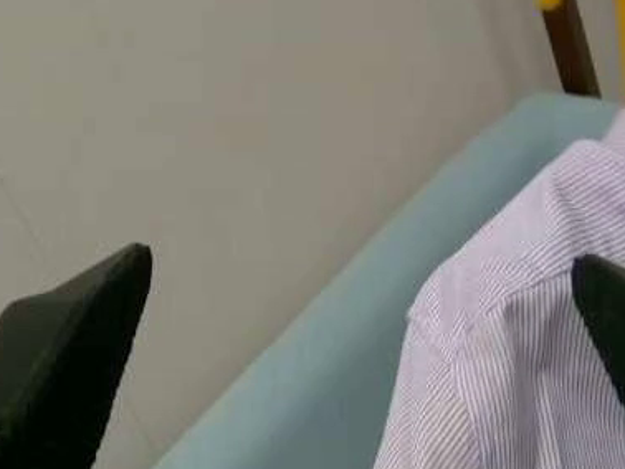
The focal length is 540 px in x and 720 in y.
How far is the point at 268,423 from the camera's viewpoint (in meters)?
0.563

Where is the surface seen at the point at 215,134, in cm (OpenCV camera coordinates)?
(-11.9, -9.2, 67.7)

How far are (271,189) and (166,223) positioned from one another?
0.143 metres

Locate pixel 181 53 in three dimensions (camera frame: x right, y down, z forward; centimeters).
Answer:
(-15.6, -16.1, 65.3)

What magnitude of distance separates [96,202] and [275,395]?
25.8 centimetres

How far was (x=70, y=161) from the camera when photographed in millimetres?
597

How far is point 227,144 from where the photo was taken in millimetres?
684

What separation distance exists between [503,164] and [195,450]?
471mm

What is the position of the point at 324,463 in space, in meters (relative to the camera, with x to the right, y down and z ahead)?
(0.014, 0.186, 0.580)

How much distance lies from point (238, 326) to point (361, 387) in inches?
7.14

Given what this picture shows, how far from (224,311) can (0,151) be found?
0.280 m

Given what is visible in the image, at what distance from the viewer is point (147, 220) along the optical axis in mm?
640

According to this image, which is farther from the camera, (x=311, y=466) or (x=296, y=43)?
(x=296, y=43)

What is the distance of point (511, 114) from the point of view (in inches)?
31.12

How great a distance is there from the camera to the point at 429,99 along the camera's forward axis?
83.7cm

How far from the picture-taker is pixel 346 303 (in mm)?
638

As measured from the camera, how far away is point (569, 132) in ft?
2.422

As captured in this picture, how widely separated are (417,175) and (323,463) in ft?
1.268

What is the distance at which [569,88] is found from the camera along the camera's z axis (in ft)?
2.718

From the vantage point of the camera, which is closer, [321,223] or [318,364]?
[318,364]

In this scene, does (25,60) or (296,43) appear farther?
(296,43)
